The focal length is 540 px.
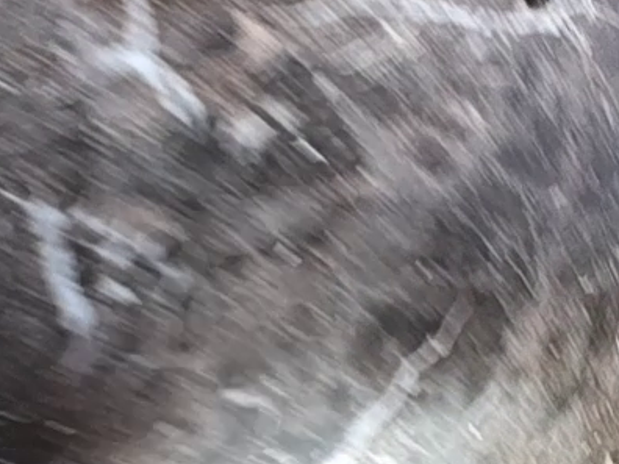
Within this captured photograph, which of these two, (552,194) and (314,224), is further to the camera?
(552,194)

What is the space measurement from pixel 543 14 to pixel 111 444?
25.9cm

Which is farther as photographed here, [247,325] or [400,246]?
[400,246]

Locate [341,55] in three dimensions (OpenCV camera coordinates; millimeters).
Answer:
(12, -63, 185)

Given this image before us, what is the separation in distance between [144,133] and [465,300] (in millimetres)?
124

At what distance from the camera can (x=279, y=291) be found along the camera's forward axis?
6.45 inches

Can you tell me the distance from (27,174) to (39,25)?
0.050 meters

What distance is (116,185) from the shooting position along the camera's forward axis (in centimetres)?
15.0

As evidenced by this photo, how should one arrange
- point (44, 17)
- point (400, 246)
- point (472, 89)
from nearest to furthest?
point (44, 17) < point (400, 246) < point (472, 89)

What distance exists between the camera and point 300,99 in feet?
0.579

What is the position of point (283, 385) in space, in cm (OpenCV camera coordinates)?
(-0.8, 4.7, 16.0)

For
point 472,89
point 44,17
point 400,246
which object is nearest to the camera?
point 44,17

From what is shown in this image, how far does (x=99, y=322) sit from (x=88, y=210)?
33 millimetres

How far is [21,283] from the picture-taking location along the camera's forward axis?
13.6 cm

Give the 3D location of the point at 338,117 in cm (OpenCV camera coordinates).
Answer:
(1.0, -3.9, 18.1)

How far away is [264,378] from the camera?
0.158 metres

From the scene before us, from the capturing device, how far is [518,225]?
0.669ft

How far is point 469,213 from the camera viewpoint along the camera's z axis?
0.641 ft

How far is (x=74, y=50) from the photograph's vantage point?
15.1cm

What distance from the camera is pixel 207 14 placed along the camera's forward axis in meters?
0.169

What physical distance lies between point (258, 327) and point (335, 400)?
0.035m

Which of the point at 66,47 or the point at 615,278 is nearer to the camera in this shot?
the point at 66,47

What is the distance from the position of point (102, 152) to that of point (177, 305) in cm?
5.1
